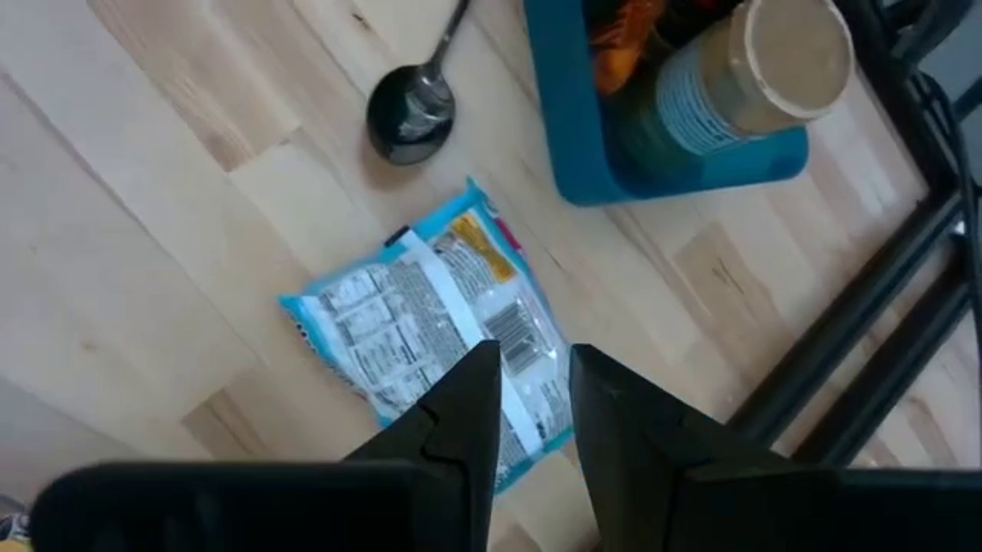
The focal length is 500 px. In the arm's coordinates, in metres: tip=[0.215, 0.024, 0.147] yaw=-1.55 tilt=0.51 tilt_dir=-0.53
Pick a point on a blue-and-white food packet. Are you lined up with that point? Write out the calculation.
Blue-and-white food packet: pixel (427, 325)
Where the gripper would land: (437, 338)
Offset right in the image: about -0.004 m
Offset up in the image: about 0.006 m
Image right, in the arm's axes = (cos(yaw), sin(yaw)) = (cos(-1.55), sin(-1.55)) = (0.021, -1.000)
Image up, in the arm's axes = (-sin(yaw), cos(yaw)) = (1.000, 0.021)
Move = offset right * image right + offset up * image up = -0.004 * (0.021, -1.000) + 0.006 * (1.000, 0.021) = (0.006, 0.004) m
New position = tip + move = (0.215, 0.024) + (0.006, 0.004) = (0.221, 0.028) m
Distance to move = sqrt(0.006^2 + 0.004^2) = 0.007 m
Lined up (within 0.02 m)? 0.007 < 0.02, so yes
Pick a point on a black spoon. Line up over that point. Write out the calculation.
Black spoon: pixel (410, 106)
Where the gripper would land: (437, 338)
Offset right in the image: about -0.012 m
Offset up in the image: about 0.111 m
Image right, in the arm's axes = (cos(yaw), sin(yaw)) = (cos(-1.55), sin(-1.55)) = (0.021, -1.000)
Image up, in the arm's axes = (-sin(yaw), cos(yaw)) = (1.000, 0.021)
Move = offset right * image right + offset up * image up = -0.012 * (0.021, -1.000) + 0.111 * (1.000, 0.021) = (0.111, 0.014) m
New position = tip + move = (0.215, 0.024) + (0.111, 0.014) = (0.326, 0.038) m
Distance to move = sqrt(0.111^2 + 0.014^2) = 0.112 m
Lined up before moving (within 0.02 m)? 0.112 >= 0.02, so no
